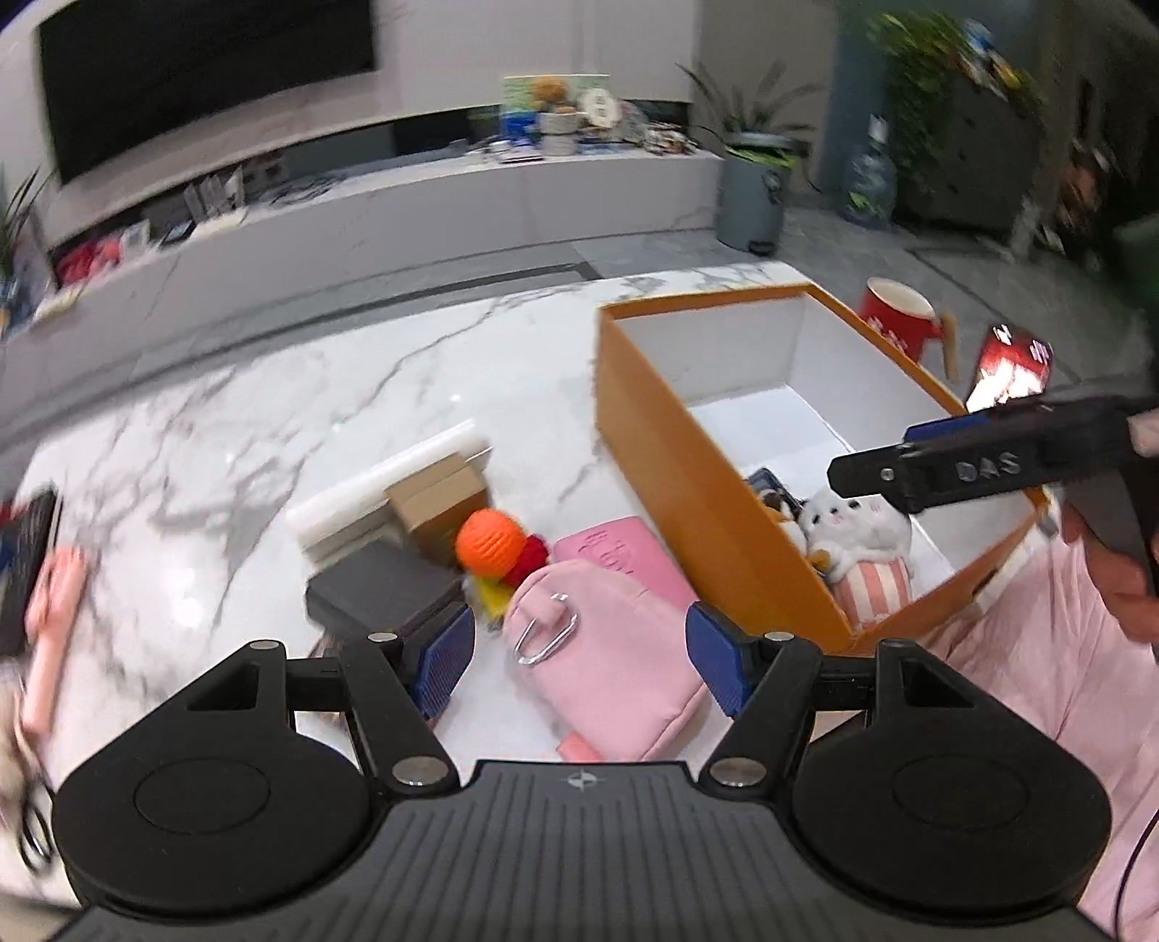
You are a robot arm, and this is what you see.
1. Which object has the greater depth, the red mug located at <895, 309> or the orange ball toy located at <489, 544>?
red mug
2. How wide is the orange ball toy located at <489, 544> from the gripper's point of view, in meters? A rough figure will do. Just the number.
0.04
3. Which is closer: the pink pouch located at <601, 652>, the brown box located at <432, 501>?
pink pouch
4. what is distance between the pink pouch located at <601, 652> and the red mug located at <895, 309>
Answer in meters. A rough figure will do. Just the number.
0.48
